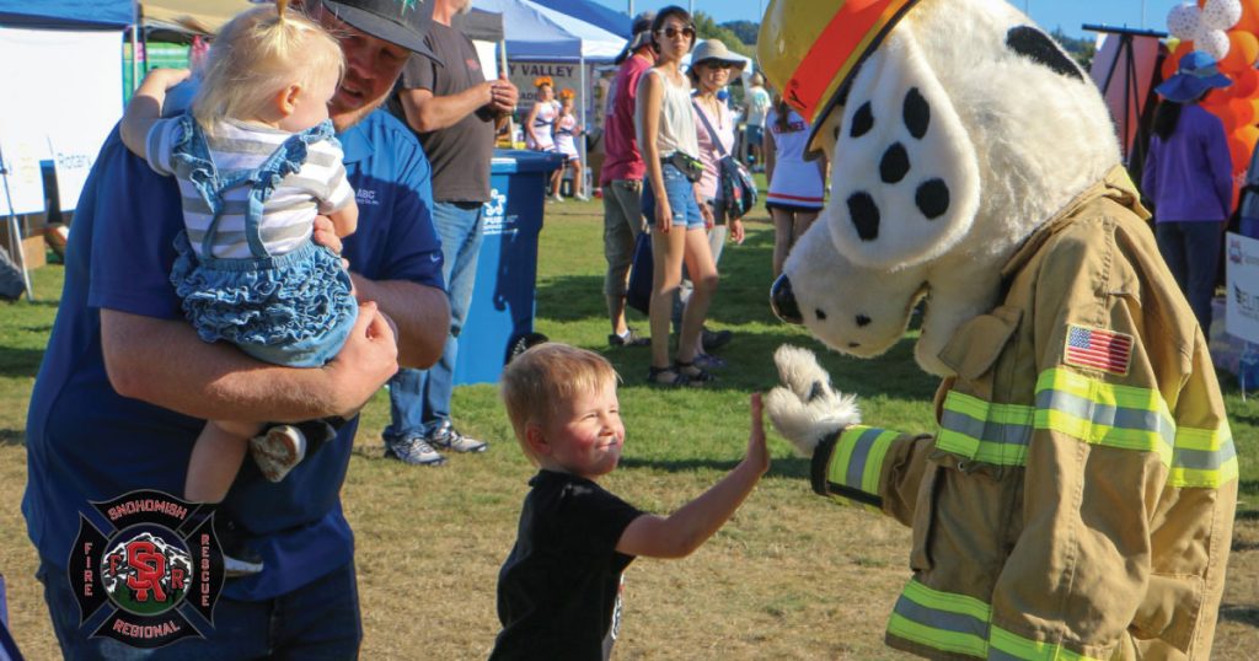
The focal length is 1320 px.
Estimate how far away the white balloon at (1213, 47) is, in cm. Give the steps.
Edge pixels: (1193, 45), (1230, 45)
Real size ~ 25.9 cm
Size in the image = 1230 - 1193 = 37 px
Distance = focal length * real size / size in the image = 1320 * 25.9 / 37 = 924.0 cm
